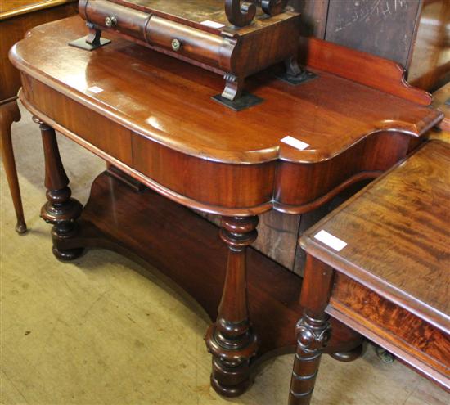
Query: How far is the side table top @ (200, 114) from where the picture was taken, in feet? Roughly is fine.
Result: 8
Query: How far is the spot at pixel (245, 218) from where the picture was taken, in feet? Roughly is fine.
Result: 7
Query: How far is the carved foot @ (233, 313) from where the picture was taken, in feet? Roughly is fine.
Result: 8
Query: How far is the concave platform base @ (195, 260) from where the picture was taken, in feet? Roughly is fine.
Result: 10
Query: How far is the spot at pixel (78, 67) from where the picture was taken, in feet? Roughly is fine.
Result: 8
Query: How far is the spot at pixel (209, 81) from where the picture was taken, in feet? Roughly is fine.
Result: 8
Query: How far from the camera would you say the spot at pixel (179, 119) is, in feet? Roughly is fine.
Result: 7
